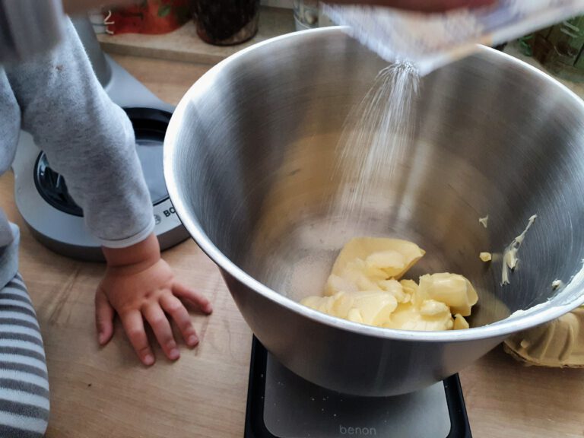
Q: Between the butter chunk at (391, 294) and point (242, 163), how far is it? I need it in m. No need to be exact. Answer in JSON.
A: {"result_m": 0.16}
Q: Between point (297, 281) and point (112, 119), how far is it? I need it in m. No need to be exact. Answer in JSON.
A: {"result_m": 0.21}
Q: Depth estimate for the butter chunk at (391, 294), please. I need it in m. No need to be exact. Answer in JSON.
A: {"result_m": 0.58}
